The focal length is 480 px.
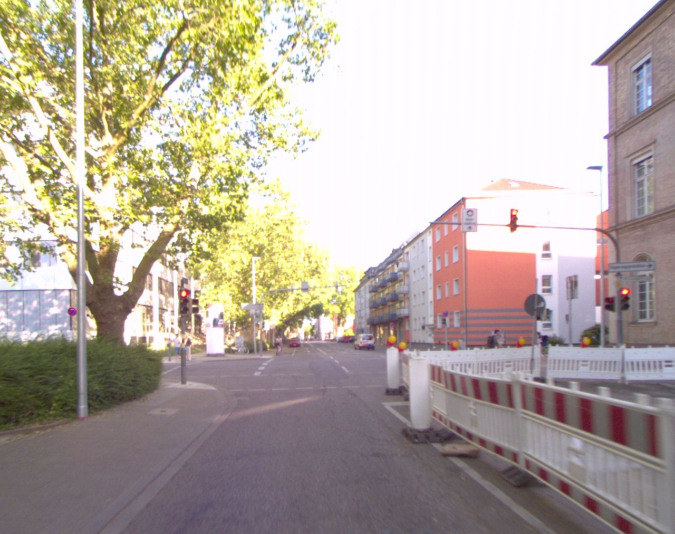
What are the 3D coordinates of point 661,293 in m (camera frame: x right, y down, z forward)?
(12.24, 1.20, 19.91)

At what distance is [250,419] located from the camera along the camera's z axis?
952 centimetres

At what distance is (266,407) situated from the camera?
36.1 ft

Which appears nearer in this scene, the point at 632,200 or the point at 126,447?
the point at 126,447

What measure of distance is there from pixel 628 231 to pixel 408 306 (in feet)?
122

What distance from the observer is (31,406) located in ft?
24.7

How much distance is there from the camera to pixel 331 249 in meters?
46.8

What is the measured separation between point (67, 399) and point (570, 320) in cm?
3397

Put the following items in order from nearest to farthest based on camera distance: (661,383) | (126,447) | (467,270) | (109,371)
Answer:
(126,447), (109,371), (661,383), (467,270)

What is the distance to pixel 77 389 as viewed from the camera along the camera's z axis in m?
8.04

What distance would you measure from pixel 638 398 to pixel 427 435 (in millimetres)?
8443

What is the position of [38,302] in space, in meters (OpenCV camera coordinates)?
(-22.60, 2.61, 33.89)

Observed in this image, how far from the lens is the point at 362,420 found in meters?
9.12

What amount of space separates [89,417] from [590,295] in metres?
39.6

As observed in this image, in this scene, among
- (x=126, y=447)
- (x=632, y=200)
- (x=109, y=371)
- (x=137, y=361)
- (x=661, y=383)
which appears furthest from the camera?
(x=632, y=200)

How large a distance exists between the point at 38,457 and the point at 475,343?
36047 millimetres

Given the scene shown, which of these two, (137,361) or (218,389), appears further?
(218,389)

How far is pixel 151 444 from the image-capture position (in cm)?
708

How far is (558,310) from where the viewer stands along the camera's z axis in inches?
1559

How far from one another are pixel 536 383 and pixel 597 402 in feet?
8.28

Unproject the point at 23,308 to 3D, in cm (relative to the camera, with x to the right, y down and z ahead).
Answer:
(-2372, 309, 3368)

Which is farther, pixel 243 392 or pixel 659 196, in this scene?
pixel 659 196

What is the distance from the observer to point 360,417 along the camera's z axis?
31.1 feet
